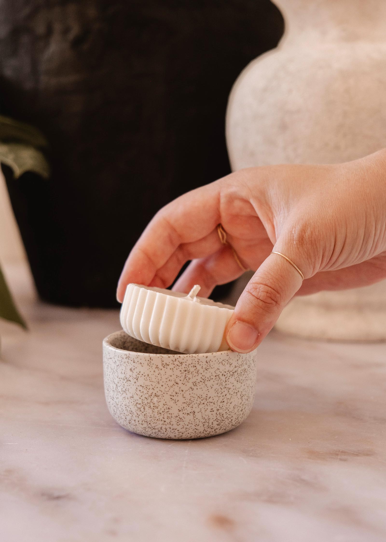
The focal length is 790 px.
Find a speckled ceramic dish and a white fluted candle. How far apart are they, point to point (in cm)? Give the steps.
Speckled ceramic dish: pixel (175, 388), depth ≈ 40.6 cm
White fluted candle: pixel (174, 318), depth ≈ 41.1 cm
Difference in the image plane ≈ 3.6 cm
Depth difference = 41.1 − 40.6 = 0.5 cm
Straight-line distance = √(difference in the image plane² + depth difference²) = √(3.6² + 0.5²) = 3.6 cm
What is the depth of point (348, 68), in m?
0.577
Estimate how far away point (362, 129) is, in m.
0.575
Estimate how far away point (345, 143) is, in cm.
57.9
